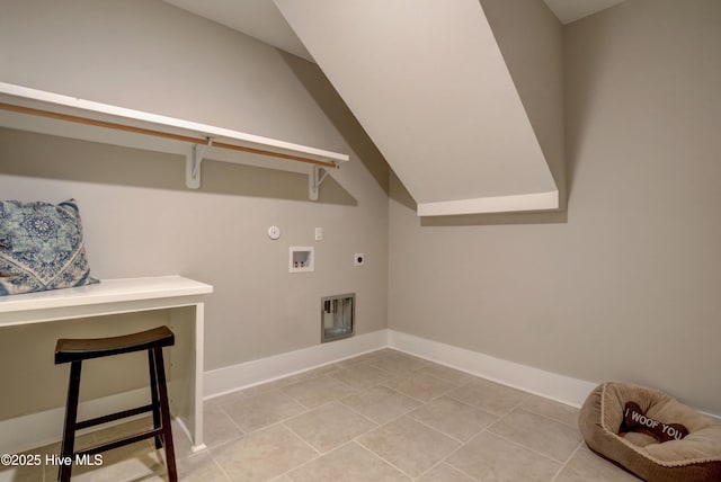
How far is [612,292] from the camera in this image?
2160mm

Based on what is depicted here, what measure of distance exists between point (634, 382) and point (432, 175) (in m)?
1.84

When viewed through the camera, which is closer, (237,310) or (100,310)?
(100,310)

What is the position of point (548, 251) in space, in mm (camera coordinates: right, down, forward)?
(1310, 75, 2436)

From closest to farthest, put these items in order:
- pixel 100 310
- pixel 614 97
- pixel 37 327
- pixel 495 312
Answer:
pixel 100 310, pixel 37 327, pixel 614 97, pixel 495 312

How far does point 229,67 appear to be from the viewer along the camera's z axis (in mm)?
2432

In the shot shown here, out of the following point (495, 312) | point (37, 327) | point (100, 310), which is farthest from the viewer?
point (495, 312)

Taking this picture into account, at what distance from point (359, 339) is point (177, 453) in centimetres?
178

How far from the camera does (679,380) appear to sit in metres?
1.93

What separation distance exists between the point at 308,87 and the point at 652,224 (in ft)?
8.42

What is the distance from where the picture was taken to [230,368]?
2441 mm

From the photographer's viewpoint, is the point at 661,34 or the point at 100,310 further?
the point at 661,34

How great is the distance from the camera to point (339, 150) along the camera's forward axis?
3090mm

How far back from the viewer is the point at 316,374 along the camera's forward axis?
278cm

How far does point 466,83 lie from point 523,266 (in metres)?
1.37

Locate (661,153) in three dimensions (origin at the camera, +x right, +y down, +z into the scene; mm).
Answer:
(1730, -501, 2002)

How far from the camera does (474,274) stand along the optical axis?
284cm

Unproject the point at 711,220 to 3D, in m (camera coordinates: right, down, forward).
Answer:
(1.86, -0.11, 1.85)

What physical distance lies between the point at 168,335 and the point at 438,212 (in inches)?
82.6

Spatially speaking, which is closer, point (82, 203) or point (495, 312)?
point (82, 203)

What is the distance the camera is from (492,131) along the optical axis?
211 cm

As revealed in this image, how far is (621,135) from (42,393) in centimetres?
358

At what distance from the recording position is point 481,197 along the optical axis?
2600 mm
